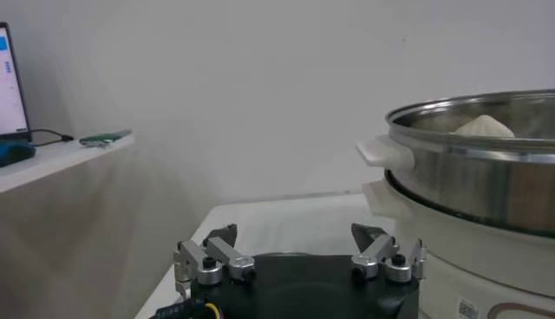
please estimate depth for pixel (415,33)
approximately 56.9 centimetres

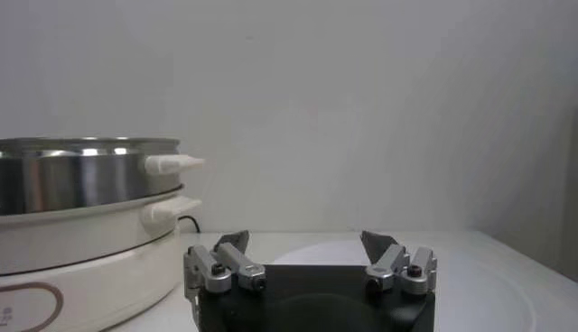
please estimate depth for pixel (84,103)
approximately 74.1 centimetres

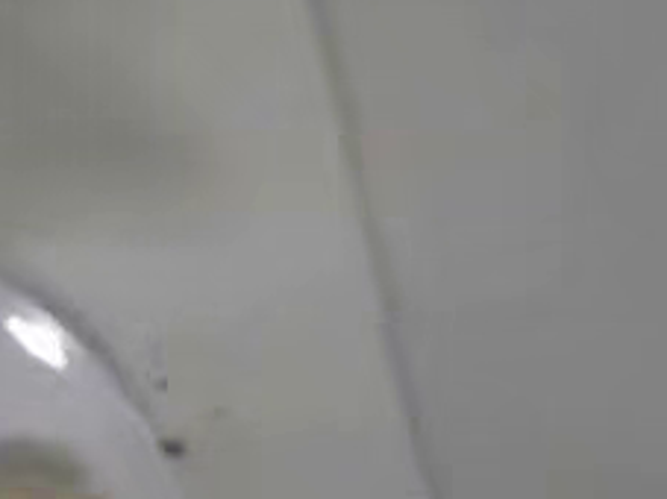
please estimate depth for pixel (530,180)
approximately 49.7 centimetres

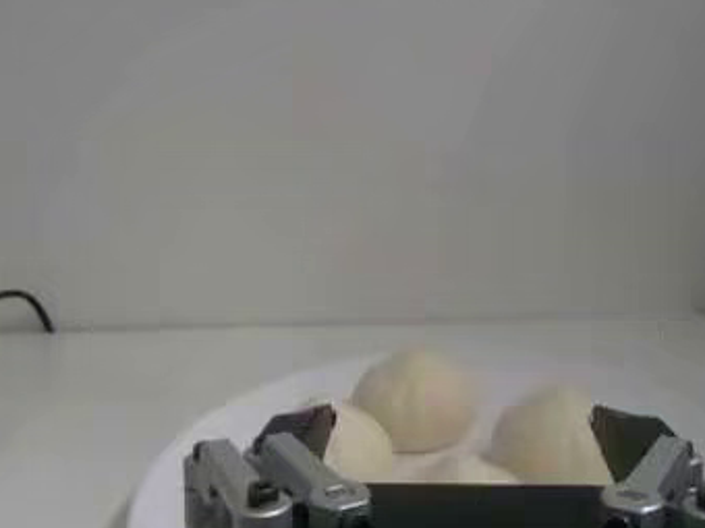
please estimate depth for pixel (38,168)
approximately 67.1 centimetres

